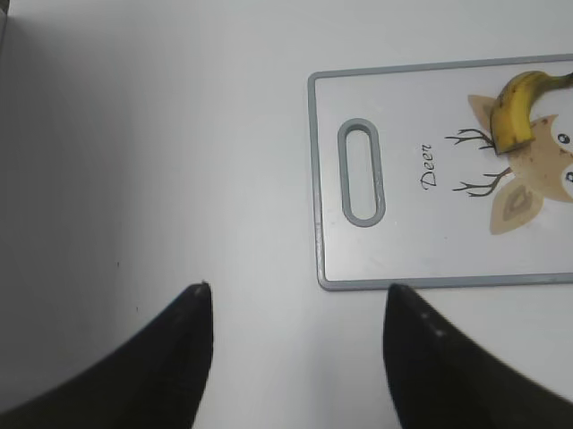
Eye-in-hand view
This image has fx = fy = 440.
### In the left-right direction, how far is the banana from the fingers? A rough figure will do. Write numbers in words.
Right: eight inches.

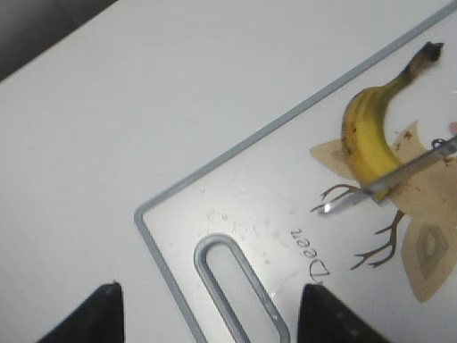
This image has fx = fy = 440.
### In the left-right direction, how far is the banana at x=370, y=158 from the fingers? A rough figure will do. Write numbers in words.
Right: five inches.

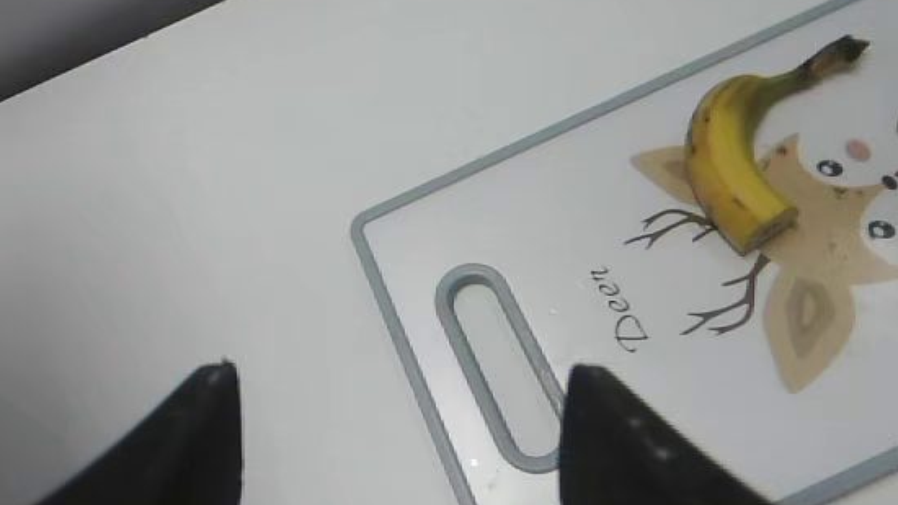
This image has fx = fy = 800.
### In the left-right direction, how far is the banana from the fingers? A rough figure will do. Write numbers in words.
Right: six inches.

